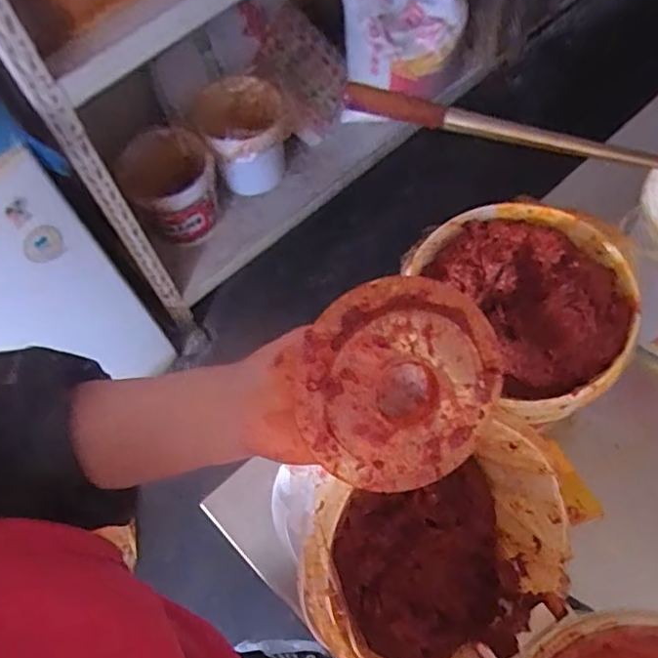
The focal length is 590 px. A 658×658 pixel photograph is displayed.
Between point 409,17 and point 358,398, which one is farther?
point 409,17

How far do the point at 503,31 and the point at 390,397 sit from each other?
2326 mm

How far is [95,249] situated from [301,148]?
769 mm

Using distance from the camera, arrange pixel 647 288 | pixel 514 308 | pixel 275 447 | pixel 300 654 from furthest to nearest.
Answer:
pixel 300 654, pixel 647 288, pixel 514 308, pixel 275 447

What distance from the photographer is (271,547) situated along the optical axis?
71.1cm

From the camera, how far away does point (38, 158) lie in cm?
118.2

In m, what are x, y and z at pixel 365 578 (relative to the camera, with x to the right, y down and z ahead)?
(0.034, 0.230, 0.511)

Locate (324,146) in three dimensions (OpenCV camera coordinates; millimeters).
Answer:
(-8, -520, 1846)

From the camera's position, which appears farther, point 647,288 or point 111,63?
point 111,63

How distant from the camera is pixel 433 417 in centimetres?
30.3

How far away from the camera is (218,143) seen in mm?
1724

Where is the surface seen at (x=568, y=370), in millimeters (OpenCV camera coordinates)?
(236, 44, 568)

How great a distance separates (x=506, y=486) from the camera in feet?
1.826

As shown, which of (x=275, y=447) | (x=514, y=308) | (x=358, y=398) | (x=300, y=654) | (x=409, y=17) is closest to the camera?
(x=358, y=398)

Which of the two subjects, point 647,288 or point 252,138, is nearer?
point 647,288

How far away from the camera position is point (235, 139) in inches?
67.90

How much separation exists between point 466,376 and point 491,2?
7.304 ft

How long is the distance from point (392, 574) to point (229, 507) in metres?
0.286

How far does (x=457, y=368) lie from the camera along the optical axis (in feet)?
0.986

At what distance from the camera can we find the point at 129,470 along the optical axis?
1.097 ft

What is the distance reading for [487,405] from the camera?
0.319 m

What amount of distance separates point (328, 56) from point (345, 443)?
85.34 inches

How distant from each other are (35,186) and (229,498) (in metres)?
0.756
